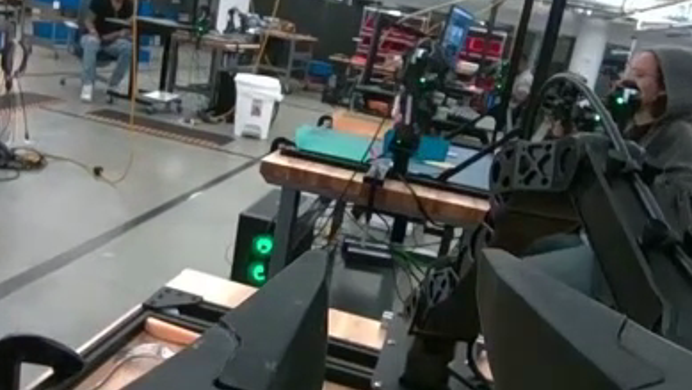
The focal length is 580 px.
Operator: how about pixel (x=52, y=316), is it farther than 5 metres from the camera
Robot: No.
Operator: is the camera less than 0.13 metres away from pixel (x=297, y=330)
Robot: Yes.
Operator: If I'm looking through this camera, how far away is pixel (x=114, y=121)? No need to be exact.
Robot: 5.4 metres or so.
